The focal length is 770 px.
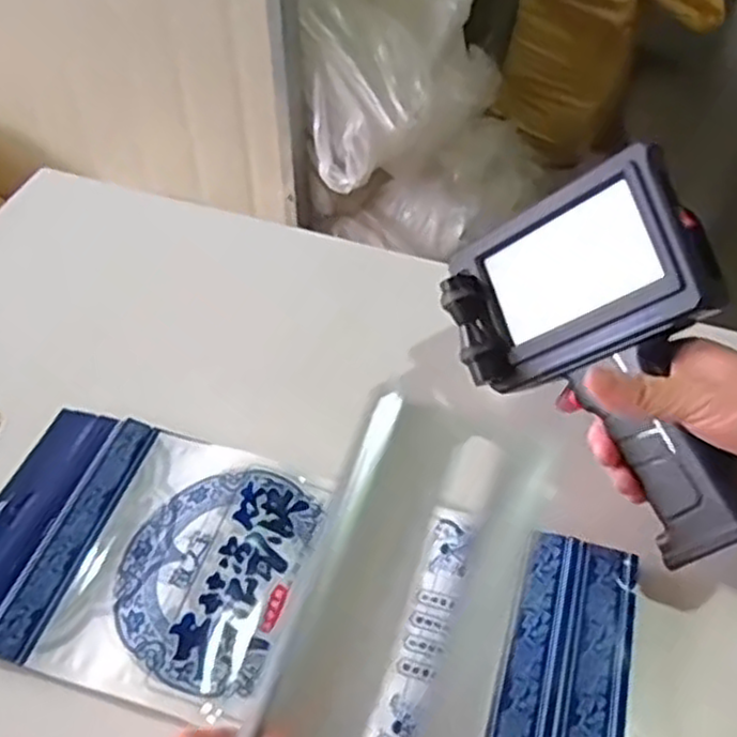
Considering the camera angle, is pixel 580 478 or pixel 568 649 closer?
pixel 568 649

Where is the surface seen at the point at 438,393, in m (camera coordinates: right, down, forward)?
(0.045, 0.016, 0.502)

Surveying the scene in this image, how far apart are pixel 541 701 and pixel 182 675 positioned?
0.177 m

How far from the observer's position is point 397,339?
53.4cm

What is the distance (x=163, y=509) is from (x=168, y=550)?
0.028 metres

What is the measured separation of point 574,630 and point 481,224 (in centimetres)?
98.4

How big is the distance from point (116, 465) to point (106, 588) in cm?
7.6

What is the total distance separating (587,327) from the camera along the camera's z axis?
0.424m

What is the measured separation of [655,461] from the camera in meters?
0.406

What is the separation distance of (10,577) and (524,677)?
27.3 cm

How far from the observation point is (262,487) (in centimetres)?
44.5

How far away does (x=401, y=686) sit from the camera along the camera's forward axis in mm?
379

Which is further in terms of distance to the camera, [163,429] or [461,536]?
[163,429]

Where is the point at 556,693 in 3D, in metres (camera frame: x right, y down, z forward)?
(0.093, 0.160, 0.375)

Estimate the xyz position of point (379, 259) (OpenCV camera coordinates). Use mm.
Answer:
(8, -81, 580)

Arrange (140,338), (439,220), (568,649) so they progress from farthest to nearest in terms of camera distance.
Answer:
(439,220) → (140,338) → (568,649)

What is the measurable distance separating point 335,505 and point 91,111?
108.3 cm

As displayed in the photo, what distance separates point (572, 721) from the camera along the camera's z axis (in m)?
0.364

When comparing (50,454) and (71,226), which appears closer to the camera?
(50,454)

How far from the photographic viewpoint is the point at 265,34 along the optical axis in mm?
1057

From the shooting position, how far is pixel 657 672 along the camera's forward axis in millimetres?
402

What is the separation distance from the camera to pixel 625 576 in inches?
16.25

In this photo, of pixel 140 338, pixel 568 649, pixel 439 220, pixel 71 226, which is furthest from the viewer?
pixel 439 220
